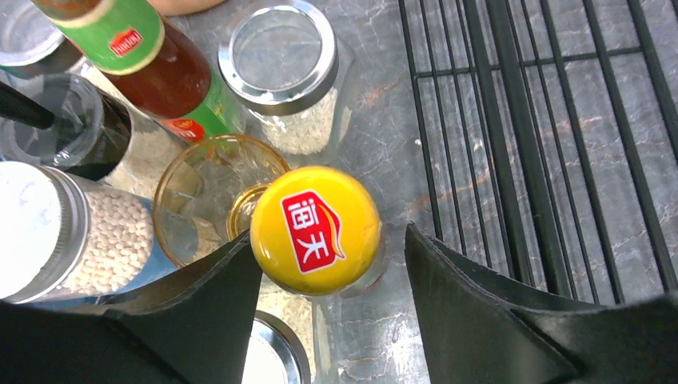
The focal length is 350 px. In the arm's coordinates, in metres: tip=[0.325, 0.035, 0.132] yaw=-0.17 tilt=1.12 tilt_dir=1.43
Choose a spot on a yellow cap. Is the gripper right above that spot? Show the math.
Yellow cap: at (316, 228)
Going straight down, the gripper lands at: (334, 232)
Offset right in the image ~ 0.001 m
Offset up in the image ~ -0.007 m
Image right, in the arm's axes = (cos(yaw), sin(yaw)) = (cos(-0.17), sin(-0.17)) = (0.986, -0.169)
Image up, in the arm's axes = (-sin(yaw), cos(yaw)) = (0.169, 0.986)
Move = offset right * image right + offset up * image up = 0.001 * (0.986, -0.169) + (-0.007) * (0.169, 0.986) = (0.000, -0.007) m
Goal = tip + move = (0.325, 0.035) + (0.000, -0.007) = (0.325, 0.028) m
Length of the move = sqrt(0.000**2 + (-0.007)**2) = 0.007 m
Lined up (within 0.02 m)? 0.007 < 0.02, so yes
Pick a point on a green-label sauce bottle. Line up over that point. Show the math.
Green-label sauce bottle: at (153, 65)
Going straight down, the gripper lands at: (334, 232)
Offset right in the image ~ -0.092 m
Offset up in the image ~ 0.087 m
Image right, in the arm's axes = (cos(yaw), sin(yaw)) = (cos(-0.17), sin(-0.17)) = (0.986, -0.169)
Image up, in the arm's axes = (-sin(yaw), cos(yaw)) = (0.169, 0.986)
Move = offset right * image right + offset up * image up = -0.092 * (0.986, -0.169) + 0.087 * (0.169, 0.986) = (-0.076, 0.101) m
Goal = tip + move = (0.325, 0.035) + (-0.076, 0.101) = (0.249, 0.136) m
Length of the move = sqrt((-0.076)**2 + 0.101**2) = 0.126 m
Lined up already (within 0.02 m)? 0.126 >= 0.02, so no
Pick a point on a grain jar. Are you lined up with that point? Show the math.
Grain jar: at (284, 72)
Going straight down, the gripper lands at: (334, 232)
Offset right in the image ~ -0.029 m
Offset up in the image ~ 0.091 m
Image right, in the arm's axes = (cos(yaw), sin(yaw)) = (cos(-0.17), sin(-0.17)) = (0.986, -0.169)
Image up, in the arm's axes = (-sin(yaw), cos(yaw)) = (0.169, 0.986)
Move = offset right * image right + offset up * image up = -0.029 * (0.986, -0.169) + 0.091 * (0.169, 0.986) = (-0.013, 0.095) m
Goal = tip + move = (0.325, 0.035) + (-0.013, 0.095) = (0.312, 0.130) m
Length of the move = sqrt((-0.013)**2 + 0.095**2) = 0.096 m
Lined up (within 0.02 m)? 0.096 >= 0.02, so no
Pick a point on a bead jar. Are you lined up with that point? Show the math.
Bead jar: at (96, 232)
Going straight down, the gripper lands at: (334, 232)
Offset right in the image ~ -0.107 m
Offset up in the image ~ 0.001 m
Image right, in the arm's axes = (cos(yaw), sin(yaw)) = (cos(-0.17), sin(-0.17)) = (0.986, -0.169)
Image up, in the arm's axes = (-sin(yaw), cos(yaw)) = (0.169, 0.986)
Move = offset right * image right + offset up * image up = -0.107 * (0.986, -0.169) + 0.001 * (0.169, 0.986) = (-0.105, 0.019) m
Goal = tip + move = (0.325, 0.035) + (-0.105, 0.019) = (0.220, 0.054) m
Length of the move = sqrt((-0.105)**2 + 0.019**2) = 0.107 m
Lined up (within 0.02 m)? 0.107 >= 0.02, so no
